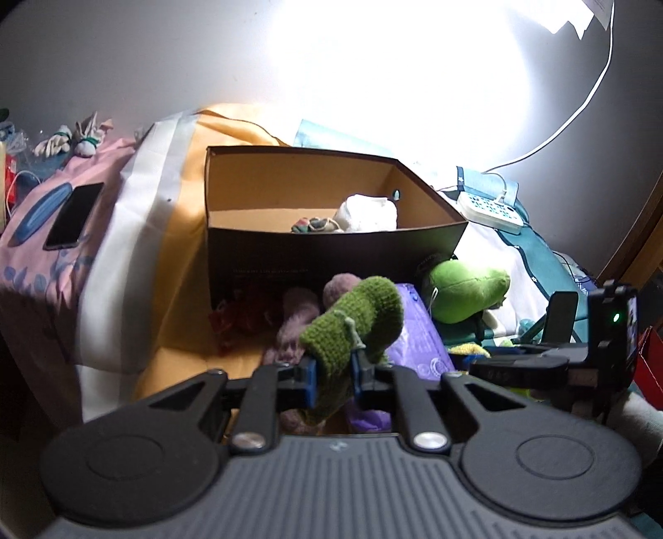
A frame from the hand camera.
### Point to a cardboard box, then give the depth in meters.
<332, 257>, 0.312 meters

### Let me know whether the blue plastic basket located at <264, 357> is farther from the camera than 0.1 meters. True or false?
No blue plastic basket visible

